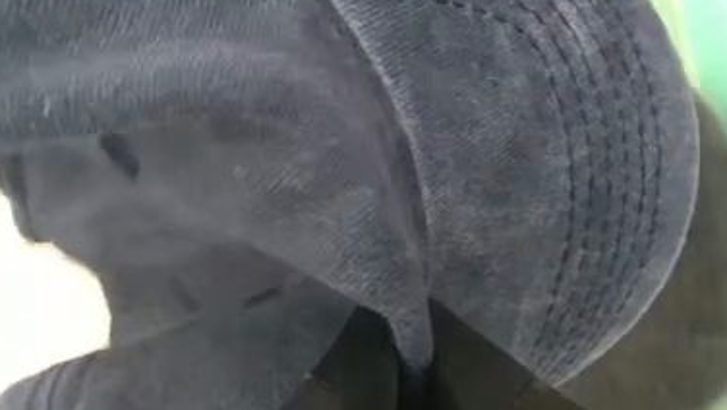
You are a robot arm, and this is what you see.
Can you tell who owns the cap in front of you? No, I can't tell who owns it from this photo.
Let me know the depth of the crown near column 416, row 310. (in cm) Approximately 9.5 centimetres.
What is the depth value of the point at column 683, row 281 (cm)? Approximately 21.5 centimetres.
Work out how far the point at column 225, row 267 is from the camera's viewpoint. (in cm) Approximately 11.3 centimetres.
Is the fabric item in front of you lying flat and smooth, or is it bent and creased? Bent and creased
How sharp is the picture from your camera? Somewhat soft and blurry
